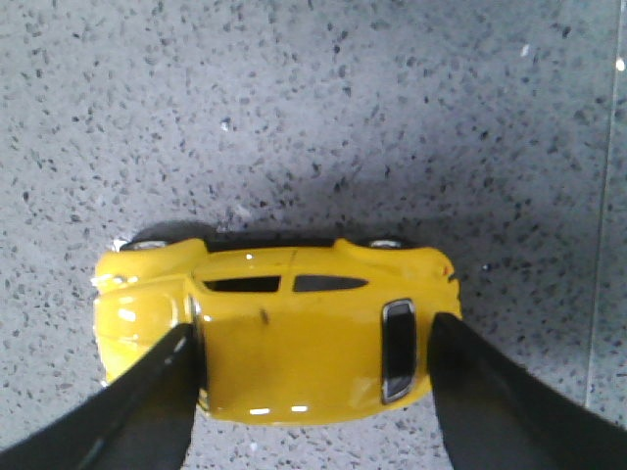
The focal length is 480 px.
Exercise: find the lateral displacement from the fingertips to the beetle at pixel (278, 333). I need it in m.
left 0.010 metres
